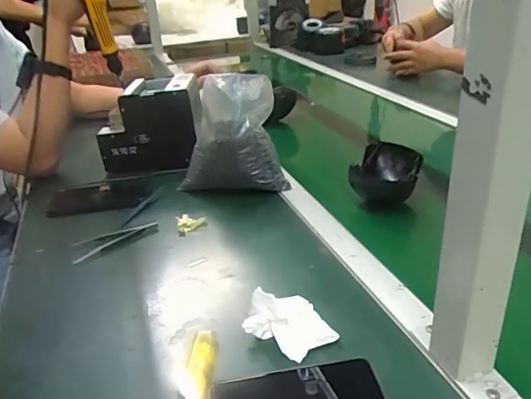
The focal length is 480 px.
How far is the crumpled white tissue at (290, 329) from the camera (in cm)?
46.4
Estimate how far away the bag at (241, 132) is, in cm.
77.5
